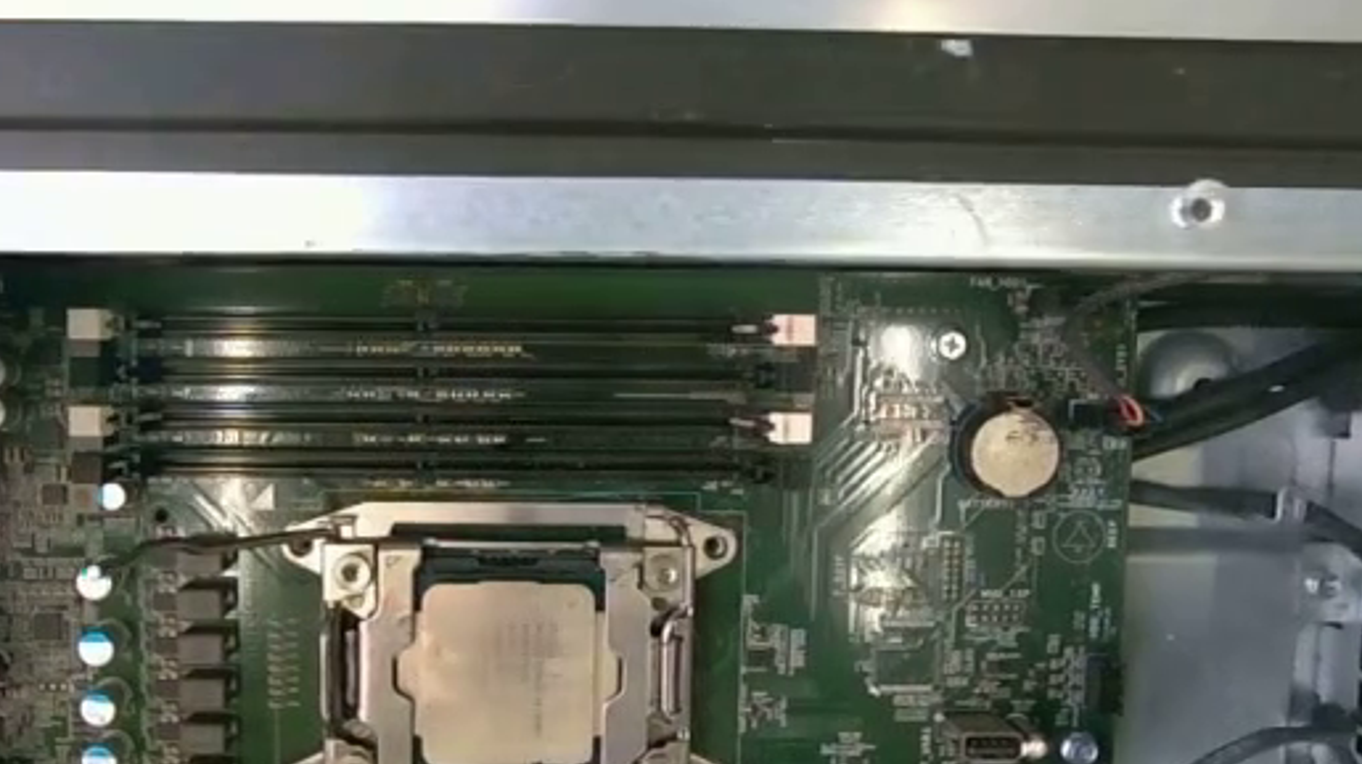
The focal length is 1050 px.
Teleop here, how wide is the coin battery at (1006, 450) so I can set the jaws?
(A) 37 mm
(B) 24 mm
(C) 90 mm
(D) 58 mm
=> (B)
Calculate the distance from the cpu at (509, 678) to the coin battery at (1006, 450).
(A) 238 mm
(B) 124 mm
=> (B)
